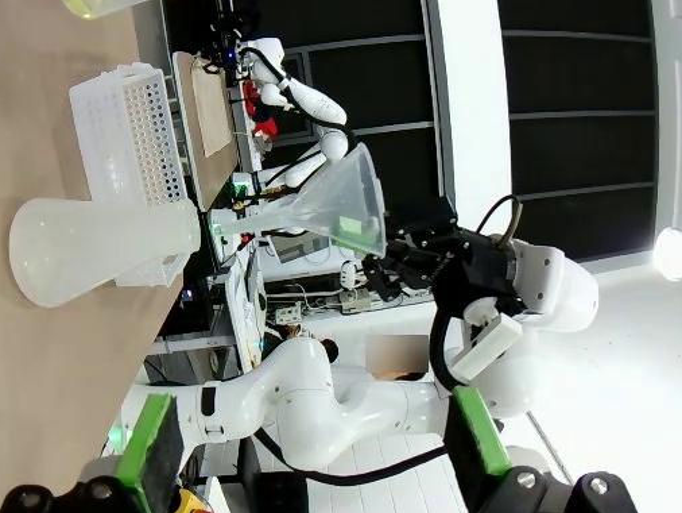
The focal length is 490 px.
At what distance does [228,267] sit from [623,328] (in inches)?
152.03

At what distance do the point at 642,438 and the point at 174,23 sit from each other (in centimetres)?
521.2

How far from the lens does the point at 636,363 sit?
11.824ft

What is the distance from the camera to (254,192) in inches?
106.37

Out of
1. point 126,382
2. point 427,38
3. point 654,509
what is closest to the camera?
point 126,382

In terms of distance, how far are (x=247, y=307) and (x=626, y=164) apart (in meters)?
4.536

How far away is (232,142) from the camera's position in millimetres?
2669

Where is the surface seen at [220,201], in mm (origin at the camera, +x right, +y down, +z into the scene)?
(-583, -266, 2304)

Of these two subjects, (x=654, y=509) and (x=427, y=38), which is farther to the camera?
(x=427, y=38)

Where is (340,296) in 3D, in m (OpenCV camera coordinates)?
(-0.006, 0.435, 5.326)

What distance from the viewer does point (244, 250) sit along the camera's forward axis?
2.384m

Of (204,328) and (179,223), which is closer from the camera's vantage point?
(179,223)

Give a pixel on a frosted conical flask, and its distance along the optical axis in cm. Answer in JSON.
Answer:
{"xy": [90, 251], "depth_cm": 37.7}

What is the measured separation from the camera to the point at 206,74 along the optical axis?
6.884 ft

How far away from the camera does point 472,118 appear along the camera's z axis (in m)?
4.417

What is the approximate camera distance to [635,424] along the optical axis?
3.023 m

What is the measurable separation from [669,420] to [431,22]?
3946mm

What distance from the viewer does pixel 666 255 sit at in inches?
105.32
